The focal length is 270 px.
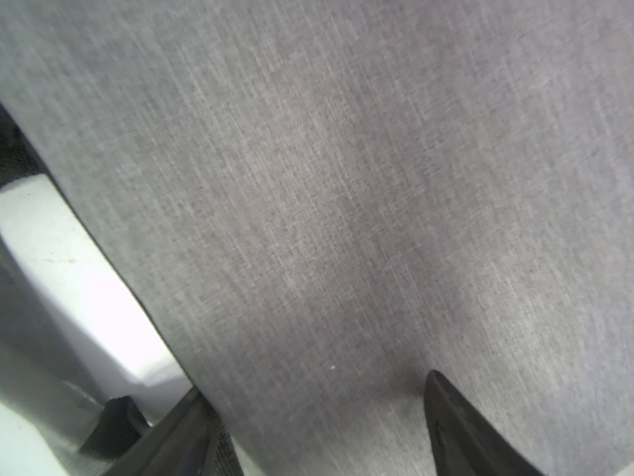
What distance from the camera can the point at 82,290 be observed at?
0.092 meters

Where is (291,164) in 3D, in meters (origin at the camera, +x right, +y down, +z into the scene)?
(-0.008, -0.021, 0.082)

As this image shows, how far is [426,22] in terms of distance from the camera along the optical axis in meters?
0.081

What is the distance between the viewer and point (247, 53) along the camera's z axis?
76mm

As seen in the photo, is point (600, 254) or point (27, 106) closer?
point (27, 106)

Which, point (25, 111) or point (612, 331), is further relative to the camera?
point (612, 331)

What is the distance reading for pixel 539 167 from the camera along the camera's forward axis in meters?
0.091

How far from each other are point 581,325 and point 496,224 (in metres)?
0.058

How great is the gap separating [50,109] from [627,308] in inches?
8.18

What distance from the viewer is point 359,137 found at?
85 mm

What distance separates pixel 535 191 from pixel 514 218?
0.038 ft

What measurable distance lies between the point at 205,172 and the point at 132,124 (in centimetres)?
2.2

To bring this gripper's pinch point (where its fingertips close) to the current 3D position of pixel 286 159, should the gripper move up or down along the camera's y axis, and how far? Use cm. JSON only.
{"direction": "up", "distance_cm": 7.2}

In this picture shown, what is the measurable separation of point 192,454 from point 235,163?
76 mm

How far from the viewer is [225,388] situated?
0.104 metres

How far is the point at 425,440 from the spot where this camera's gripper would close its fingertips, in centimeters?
6.0

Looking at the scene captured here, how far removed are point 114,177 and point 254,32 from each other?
0.055m

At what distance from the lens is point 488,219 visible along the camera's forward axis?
0.094m

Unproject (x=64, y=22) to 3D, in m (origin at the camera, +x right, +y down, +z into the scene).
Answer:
(-0.064, -0.051, 0.069)

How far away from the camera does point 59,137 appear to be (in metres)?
0.073

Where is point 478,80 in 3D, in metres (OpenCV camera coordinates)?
(0.055, -0.050, 0.087)

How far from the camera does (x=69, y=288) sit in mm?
92

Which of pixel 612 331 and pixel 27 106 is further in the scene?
pixel 612 331

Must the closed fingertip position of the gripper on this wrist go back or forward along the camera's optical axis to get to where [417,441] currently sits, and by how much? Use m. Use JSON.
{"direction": "forward", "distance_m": 0.021}

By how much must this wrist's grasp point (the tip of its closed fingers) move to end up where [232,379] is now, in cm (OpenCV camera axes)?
(-3.7, 0.1, 0.9)
